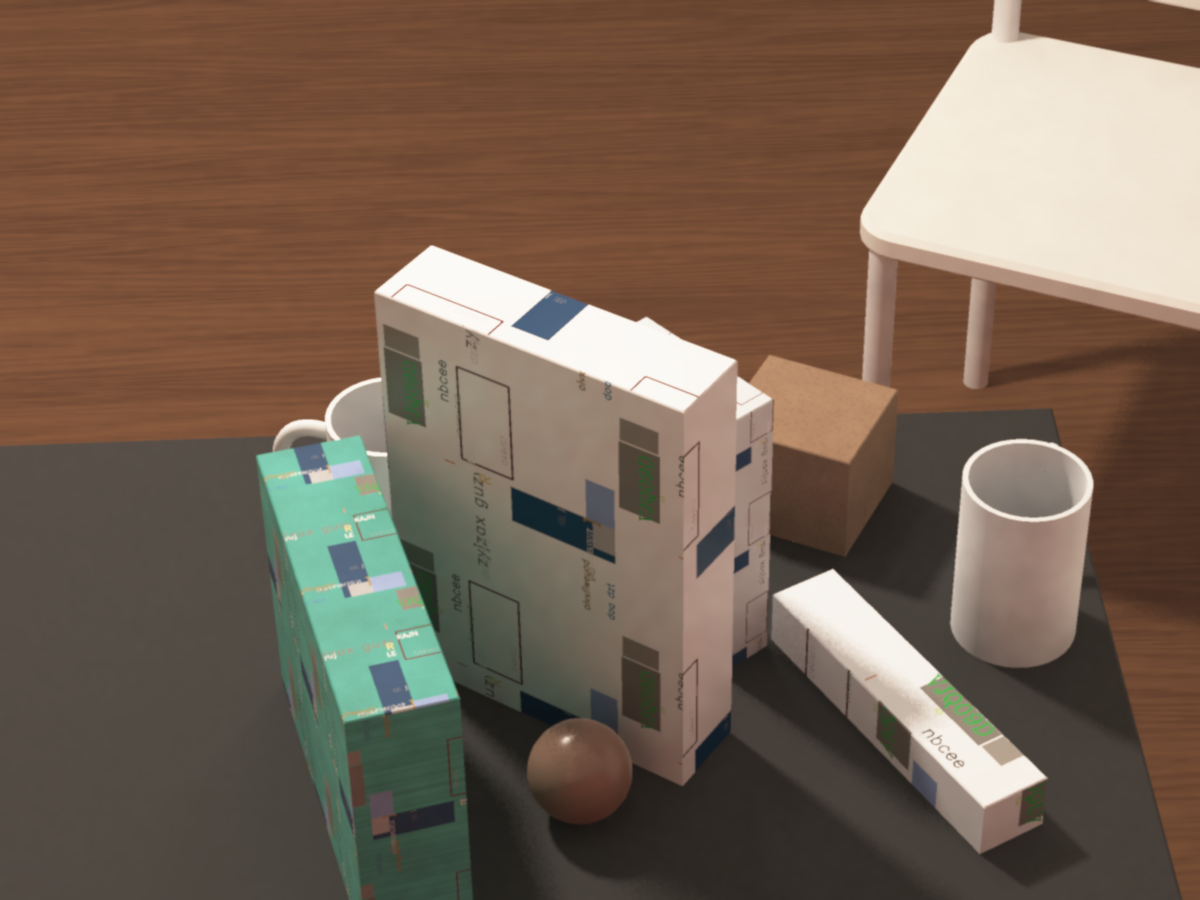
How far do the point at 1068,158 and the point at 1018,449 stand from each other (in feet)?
4.109

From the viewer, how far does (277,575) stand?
5.038 ft

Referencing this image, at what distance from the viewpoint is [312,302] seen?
11.261 ft

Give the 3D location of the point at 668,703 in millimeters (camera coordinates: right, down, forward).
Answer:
(37, 137, 1527)

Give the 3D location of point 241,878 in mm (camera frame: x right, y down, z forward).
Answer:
(-191, 229, 1512)

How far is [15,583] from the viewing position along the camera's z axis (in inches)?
66.95

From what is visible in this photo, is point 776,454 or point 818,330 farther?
point 818,330

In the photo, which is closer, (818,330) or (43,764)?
(43,764)

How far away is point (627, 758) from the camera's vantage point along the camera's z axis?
4.992ft

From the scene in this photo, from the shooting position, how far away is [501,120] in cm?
374.7

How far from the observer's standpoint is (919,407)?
128.07 inches

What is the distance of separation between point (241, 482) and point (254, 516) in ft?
0.115

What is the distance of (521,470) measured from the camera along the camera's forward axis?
4.890 feet

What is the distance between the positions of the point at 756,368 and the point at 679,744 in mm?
1799

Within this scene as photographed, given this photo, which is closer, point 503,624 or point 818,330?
point 503,624

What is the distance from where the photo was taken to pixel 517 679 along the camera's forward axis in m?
1.592

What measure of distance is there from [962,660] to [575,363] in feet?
1.133
